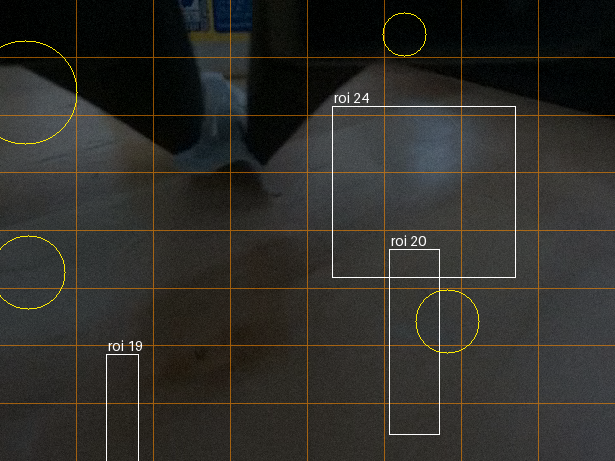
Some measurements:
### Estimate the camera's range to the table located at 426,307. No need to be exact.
Approximately 6 cm.

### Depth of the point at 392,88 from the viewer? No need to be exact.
Around 16 cm.

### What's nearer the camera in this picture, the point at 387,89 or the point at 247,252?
Pretty sure it's the point at 247,252.

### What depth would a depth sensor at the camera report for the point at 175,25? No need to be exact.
Around 8 cm.

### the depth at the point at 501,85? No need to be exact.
Approximately 17 cm.

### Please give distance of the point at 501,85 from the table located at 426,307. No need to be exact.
Approximately 13 cm.

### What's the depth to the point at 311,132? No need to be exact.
The camera is 12 cm from the point at 311,132.

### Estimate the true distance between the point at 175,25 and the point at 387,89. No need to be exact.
Somewhere around 10 cm.

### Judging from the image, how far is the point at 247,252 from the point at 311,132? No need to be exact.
Roughly 6 cm.

